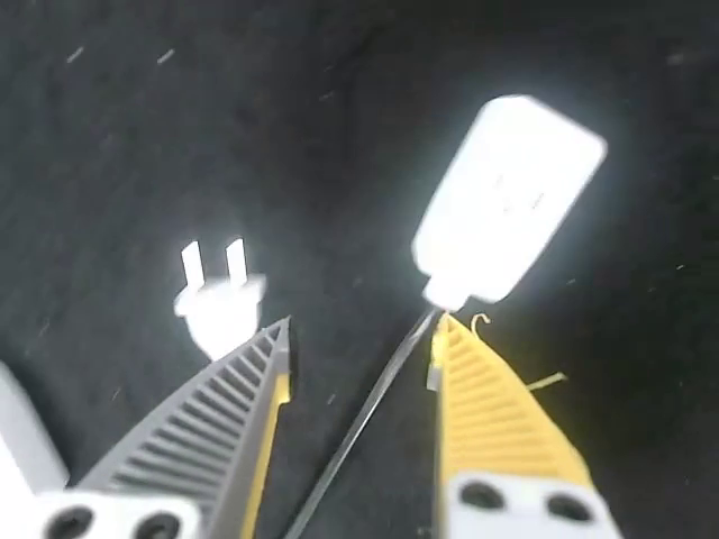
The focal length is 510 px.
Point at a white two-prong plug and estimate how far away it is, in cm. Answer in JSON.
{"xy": [218, 309], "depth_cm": 16.6}
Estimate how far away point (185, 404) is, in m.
0.095
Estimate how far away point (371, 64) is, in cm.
14.7
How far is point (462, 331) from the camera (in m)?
0.124
